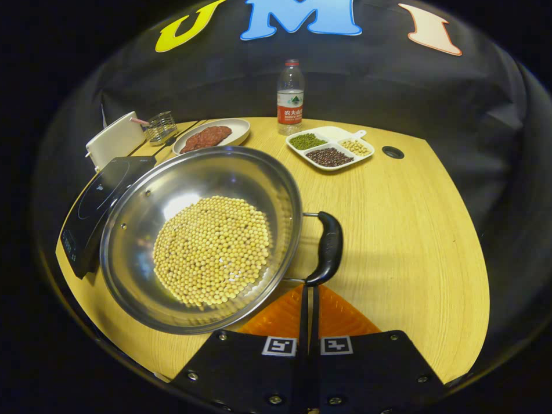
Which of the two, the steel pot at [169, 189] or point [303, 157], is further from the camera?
Point [303, 157], by depth.
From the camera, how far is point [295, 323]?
It's 8.5 cm away.
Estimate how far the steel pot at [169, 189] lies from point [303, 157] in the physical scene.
24.9 cm or so.
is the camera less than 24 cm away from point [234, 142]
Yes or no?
No
